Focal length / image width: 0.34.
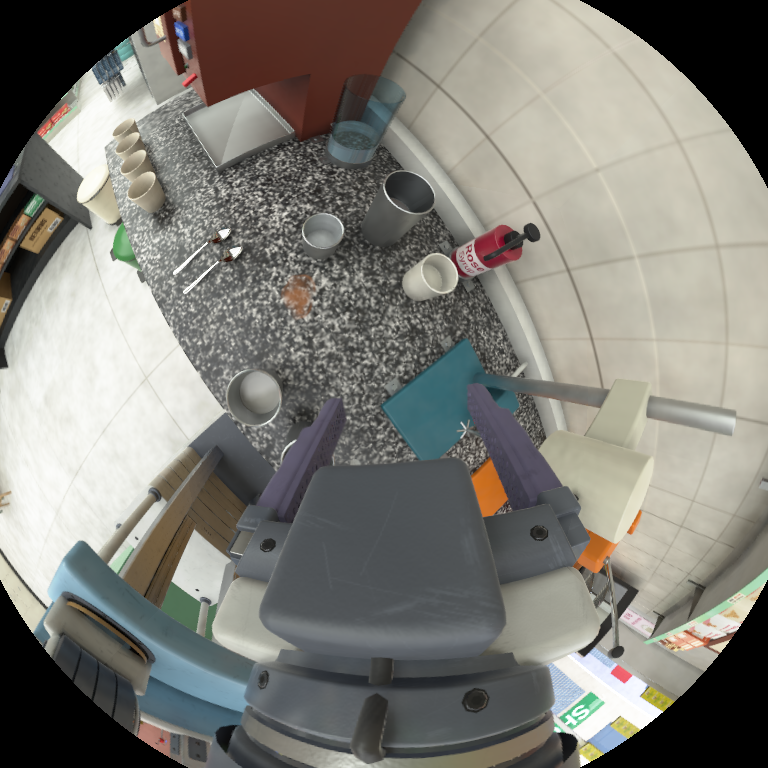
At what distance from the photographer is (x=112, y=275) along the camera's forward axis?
0.810 meters

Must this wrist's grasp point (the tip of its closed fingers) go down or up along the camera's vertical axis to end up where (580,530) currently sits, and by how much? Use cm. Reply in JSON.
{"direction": "down", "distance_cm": 3.0}

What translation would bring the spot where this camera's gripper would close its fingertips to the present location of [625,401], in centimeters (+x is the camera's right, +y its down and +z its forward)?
(27.5, 0.9, 4.7)

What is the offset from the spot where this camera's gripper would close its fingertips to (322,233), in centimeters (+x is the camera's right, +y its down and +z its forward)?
(-13.0, -29.8, 25.9)

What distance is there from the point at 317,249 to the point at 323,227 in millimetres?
77

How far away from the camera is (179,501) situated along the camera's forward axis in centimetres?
52.0

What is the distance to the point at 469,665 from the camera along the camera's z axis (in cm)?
2.0

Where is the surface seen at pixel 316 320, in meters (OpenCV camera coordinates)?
(-0.122, -0.115, 0.449)

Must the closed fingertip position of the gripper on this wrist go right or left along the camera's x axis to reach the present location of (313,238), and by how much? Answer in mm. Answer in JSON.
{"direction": "left", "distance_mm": 146}

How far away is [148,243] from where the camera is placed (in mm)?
311

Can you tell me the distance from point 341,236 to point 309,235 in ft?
0.267

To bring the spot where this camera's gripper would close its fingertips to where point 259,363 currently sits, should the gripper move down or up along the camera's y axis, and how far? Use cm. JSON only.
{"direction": "up", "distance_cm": 4.9}

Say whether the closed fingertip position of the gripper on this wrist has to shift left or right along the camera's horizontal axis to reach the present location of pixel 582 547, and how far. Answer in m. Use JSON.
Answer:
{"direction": "right", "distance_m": 0.042}

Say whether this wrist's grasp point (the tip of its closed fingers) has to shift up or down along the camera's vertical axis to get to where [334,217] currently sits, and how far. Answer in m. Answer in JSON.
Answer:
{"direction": "up", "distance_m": 0.298}

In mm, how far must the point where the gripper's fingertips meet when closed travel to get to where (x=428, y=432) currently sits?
375

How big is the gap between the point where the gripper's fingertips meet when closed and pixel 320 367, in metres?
0.323

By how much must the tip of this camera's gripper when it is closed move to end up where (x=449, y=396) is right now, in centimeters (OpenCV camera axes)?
(12.3, 1.4, 36.3)

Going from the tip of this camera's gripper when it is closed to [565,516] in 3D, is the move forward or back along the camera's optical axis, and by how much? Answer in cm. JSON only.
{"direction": "back", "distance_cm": 11.1}

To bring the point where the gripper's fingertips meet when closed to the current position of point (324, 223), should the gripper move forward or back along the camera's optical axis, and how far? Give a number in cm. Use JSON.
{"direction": "forward", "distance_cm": 23.5}

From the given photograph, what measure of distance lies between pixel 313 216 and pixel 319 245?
67mm
